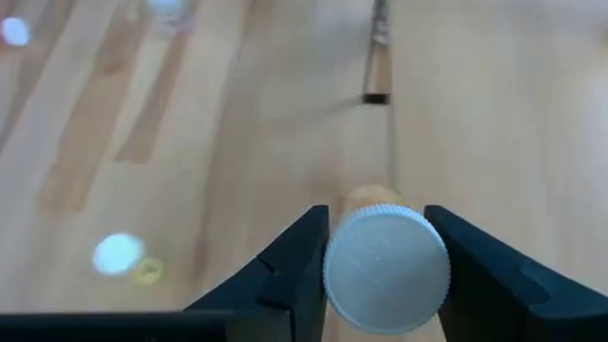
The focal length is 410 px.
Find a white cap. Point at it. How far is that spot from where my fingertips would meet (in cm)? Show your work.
Where the fingertips would meet: pixel (388, 226), depth ≈ 10.9 cm
White cap: pixel (388, 271), depth ≈ 8.1 cm
Ahead = object depth − fingertip depth = 8.1 − 10.9 = -2.8 cm
Right of the fingertips ≈ -0.3 cm
Down from the fingertips ≈ 0.4 cm
Total distance = √(ahead² + right² + down²) = √((-2.8)² + (-0.3)² + 0.4²) = 2.8 cm
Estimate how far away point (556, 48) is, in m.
0.251
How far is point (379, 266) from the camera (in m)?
0.081
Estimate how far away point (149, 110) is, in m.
0.382
